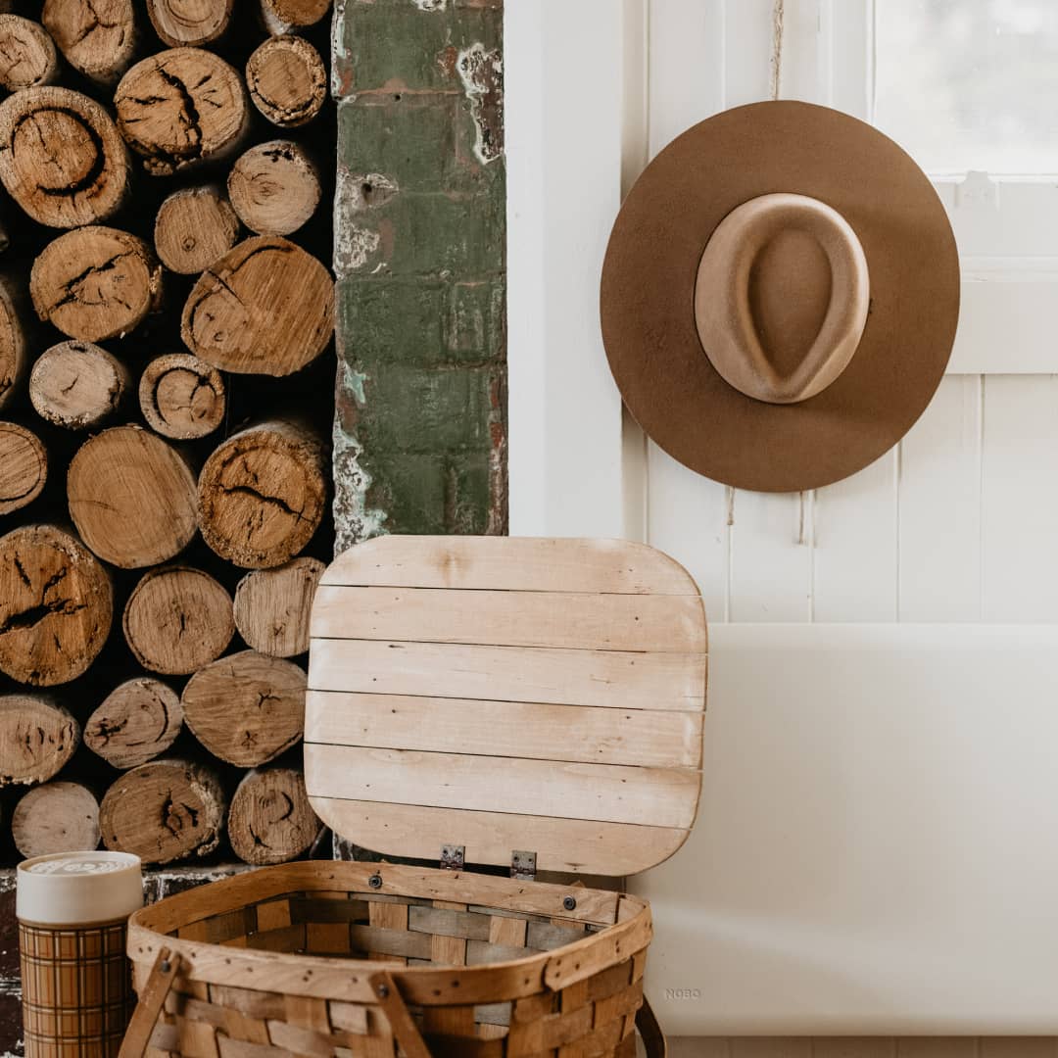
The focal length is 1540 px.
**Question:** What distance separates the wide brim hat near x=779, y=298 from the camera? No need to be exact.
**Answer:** 1.5 m.

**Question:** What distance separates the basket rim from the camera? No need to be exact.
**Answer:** 1.2 m.

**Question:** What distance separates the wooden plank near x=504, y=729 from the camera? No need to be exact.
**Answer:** 1.5 m.

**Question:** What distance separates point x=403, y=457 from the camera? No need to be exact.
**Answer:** 1.6 m.

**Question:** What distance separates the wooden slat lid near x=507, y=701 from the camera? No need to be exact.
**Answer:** 1.5 m.

